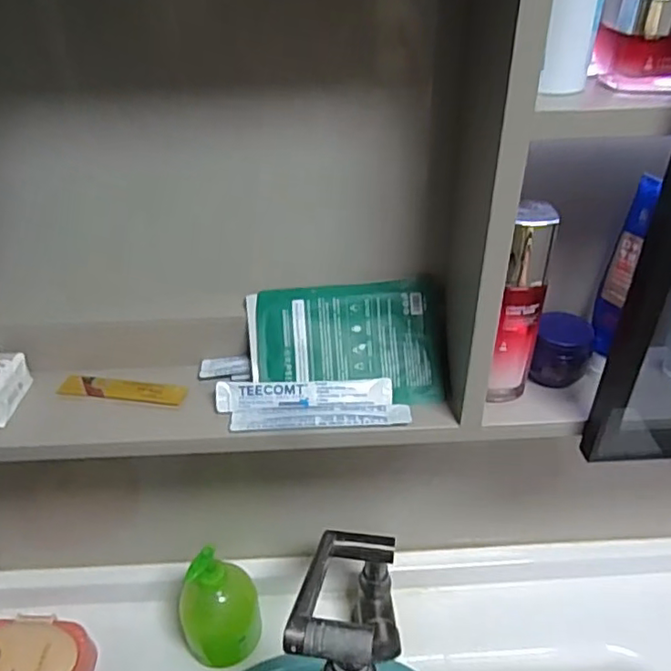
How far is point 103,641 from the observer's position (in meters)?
0.688

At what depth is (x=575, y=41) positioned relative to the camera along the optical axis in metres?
0.343

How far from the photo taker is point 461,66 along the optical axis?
41.0cm

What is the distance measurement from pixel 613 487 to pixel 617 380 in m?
0.602

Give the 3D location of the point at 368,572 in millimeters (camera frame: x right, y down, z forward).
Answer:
(35, 250, 632)

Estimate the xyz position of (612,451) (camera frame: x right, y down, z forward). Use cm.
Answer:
(21.7, 9.1, 46.9)

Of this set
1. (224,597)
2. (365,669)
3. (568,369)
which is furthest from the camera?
(224,597)

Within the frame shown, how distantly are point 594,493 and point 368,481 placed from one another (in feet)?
1.204

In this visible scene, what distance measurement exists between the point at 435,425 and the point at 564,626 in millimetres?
528

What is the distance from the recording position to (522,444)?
1.020 m

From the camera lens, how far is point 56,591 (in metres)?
0.716

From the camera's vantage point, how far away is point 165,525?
869mm

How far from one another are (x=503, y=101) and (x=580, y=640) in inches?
29.48

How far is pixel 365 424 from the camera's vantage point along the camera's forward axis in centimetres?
47.0

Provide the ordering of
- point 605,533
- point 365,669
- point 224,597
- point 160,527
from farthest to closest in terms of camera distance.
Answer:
point 605,533, point 160,527, point 224,597, point 365,669

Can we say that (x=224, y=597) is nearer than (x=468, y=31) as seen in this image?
No

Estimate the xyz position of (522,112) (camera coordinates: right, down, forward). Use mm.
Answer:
(104, -124, 334)

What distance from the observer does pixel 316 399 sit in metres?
0.484

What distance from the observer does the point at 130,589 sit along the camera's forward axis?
2.324ft

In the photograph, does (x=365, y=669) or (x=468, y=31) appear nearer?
(x=468, y=31)

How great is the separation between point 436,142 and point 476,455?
708mm

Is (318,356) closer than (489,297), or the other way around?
(489,297)

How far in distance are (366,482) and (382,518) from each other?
2.58 inches
